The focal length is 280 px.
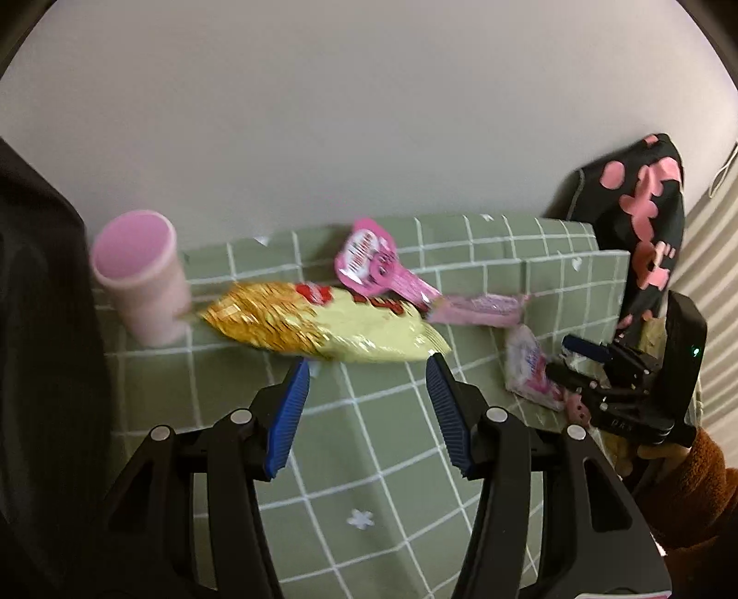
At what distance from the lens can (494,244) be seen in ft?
0.758

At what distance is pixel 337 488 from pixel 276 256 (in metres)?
0.157

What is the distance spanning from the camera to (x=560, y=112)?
6.09 inches

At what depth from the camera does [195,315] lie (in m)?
0.159

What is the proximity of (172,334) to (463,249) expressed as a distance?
8.87 inches

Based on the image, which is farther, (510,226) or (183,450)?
(510,226)

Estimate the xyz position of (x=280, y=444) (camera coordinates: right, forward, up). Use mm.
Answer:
(-25, 74, -45)

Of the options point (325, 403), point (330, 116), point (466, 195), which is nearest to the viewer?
point (330, 116)

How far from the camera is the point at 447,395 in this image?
9.2 cm

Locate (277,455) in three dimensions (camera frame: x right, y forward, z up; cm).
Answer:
(-2.6, 7.1, -4.7)

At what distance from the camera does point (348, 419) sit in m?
0.159

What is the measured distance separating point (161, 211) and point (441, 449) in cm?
24.0

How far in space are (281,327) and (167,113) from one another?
12.9 centimetres

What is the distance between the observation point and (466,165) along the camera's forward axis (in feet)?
0.628

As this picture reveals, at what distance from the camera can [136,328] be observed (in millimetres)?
119

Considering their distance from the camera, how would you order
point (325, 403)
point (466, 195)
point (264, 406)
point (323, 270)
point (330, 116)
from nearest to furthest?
point (264, 406)
point (330, 116)
point (325, 403)
point (323, 270)
point (466, 195)

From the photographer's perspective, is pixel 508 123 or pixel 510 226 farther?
pixel 510 226

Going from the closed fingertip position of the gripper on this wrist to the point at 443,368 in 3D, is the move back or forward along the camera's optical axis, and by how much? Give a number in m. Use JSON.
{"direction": "back", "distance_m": 0.027}

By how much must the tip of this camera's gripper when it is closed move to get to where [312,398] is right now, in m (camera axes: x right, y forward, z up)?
(-0.031, 0.028, -0.027)

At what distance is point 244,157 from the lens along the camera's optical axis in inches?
5.30

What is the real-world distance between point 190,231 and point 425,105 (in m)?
0.171

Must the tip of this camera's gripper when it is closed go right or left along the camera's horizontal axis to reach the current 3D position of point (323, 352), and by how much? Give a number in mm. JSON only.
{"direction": "left", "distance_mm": 23}

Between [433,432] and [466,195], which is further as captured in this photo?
[466,195]

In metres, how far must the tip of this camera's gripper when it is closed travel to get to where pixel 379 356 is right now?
0.035

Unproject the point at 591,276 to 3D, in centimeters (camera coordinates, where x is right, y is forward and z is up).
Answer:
(25.2, 24.1, 2.1)

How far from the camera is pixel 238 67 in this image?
0.089m

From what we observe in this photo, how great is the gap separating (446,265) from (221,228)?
174mm
